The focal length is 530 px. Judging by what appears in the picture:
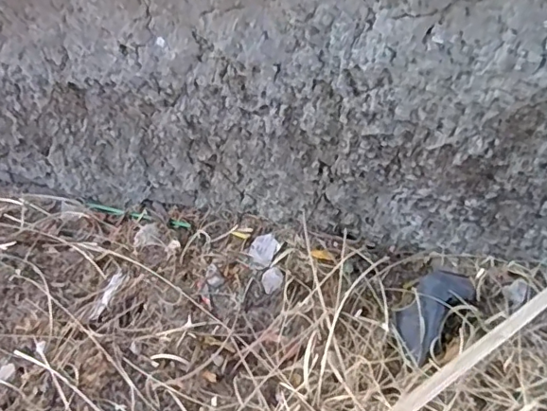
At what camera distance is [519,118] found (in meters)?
0.883

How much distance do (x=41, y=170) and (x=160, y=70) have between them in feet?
1.322

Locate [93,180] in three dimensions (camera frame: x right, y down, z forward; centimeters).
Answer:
(-39.2, -5.4, 114.9)

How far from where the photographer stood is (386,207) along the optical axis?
1049 millimetres

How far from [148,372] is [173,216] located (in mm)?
333

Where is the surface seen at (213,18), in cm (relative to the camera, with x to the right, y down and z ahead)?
(-10.0, -31.2, 88.3)

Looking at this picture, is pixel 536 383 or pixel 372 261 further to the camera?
pixel 372 261

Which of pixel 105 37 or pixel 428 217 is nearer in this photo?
pixel 105 37

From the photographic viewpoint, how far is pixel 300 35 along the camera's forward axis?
0.870m

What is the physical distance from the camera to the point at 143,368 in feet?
3.111

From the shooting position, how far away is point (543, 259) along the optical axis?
41.56 inches

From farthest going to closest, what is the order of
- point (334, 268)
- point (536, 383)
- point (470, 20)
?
point (334, 268) → point (536, 383) → point (470, 20)

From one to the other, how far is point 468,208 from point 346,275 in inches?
10.46

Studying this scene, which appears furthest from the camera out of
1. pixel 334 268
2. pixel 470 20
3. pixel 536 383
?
pixel 334 268

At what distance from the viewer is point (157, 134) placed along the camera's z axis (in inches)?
41.53

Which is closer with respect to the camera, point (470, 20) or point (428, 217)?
point (470, 20)

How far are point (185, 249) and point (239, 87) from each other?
0.353 meters

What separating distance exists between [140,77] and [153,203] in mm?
299

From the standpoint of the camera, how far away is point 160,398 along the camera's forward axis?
909mm

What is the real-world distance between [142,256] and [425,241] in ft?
1.921

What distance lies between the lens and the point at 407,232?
3.524 ft

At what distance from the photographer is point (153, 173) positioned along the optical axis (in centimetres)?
112.1

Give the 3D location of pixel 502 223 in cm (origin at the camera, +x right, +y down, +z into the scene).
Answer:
(44.2, 3.6, 102.2)
